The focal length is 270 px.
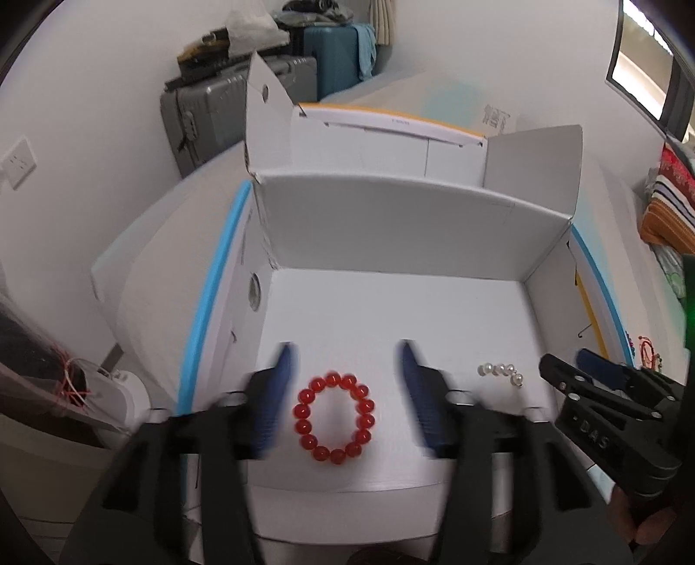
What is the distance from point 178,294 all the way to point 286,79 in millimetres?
668

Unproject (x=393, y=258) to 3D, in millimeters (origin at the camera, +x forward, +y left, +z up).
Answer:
(274, -50, 28)

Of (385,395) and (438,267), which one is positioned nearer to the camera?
(385,395)

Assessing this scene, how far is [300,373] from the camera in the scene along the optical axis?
0.23 m

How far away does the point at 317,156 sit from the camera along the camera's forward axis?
388 mm

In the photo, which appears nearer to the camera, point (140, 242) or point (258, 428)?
point (258, 428)

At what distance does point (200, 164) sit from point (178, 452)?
0.73 m

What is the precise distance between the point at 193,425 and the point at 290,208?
0.615ft

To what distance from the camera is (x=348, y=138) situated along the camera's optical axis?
0.38 metres

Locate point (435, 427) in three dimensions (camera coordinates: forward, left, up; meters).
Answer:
(0.069, -0.027, -0.043)

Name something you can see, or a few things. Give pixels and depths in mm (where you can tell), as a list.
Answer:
- pearls (499, 369): 236 mm
- open white cardboard box (391, 230): 242 mm
- red bead bracelet (303, 427)

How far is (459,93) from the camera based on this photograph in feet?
2.56

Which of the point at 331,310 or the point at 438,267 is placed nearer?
the point at 331,310

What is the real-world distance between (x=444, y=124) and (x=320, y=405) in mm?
455

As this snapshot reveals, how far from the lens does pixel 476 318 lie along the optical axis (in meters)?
0.27

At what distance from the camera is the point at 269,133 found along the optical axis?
0.23 metres

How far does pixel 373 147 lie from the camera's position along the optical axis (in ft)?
1.27

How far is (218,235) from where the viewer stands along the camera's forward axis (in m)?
0.31
